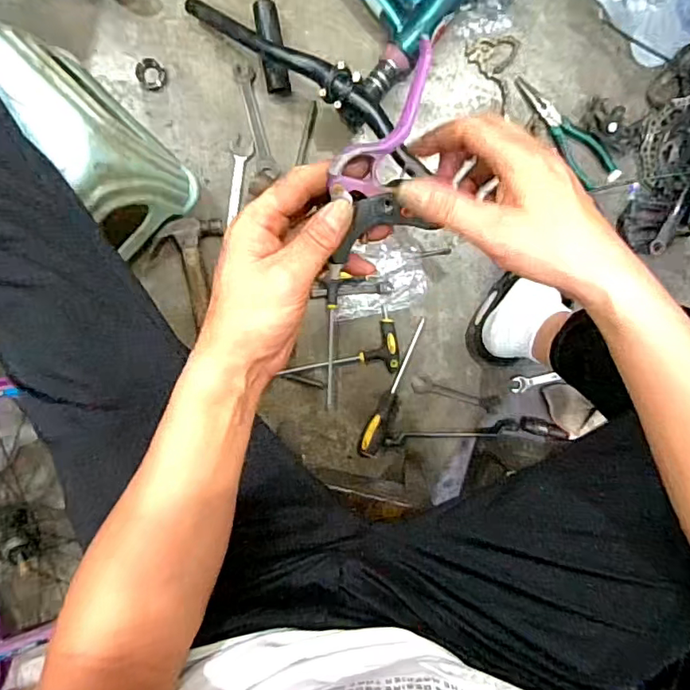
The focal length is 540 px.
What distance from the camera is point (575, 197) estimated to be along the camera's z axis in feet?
1.047

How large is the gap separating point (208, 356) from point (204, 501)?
101 mm

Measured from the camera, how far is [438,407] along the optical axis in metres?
0.846

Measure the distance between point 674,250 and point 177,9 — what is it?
0.811m

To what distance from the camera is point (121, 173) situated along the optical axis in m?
0.646

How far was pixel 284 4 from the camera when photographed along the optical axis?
31.30 inches

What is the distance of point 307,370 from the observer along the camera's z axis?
832 mm

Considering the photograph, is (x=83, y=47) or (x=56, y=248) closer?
(x=56, y=248)

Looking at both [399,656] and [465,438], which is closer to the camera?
[399,656]

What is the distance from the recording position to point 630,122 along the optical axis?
2.656 ft

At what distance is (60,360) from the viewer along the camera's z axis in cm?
50.6

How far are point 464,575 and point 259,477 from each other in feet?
0.673

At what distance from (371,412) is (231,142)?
45.2cm

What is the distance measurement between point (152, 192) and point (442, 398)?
0.505 m

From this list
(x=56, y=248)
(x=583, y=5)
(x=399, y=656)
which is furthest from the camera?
(x=583, y=5)

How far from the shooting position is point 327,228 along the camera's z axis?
1.120ft

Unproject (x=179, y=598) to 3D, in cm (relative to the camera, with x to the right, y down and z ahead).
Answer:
(-11.0, 17.1, 36.1)

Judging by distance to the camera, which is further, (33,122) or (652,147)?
(652,147)

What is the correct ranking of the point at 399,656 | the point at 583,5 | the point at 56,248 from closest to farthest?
the point at 399,656 < the point at 56,248 < the point at 583,5

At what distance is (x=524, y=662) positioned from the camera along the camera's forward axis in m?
0.406

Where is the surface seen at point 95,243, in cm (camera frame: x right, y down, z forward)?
(-24.7, -9.9, 55.7)

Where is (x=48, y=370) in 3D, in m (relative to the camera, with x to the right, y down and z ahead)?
(-0.264, 0.024, 0.498)

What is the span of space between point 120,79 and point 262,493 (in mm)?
642
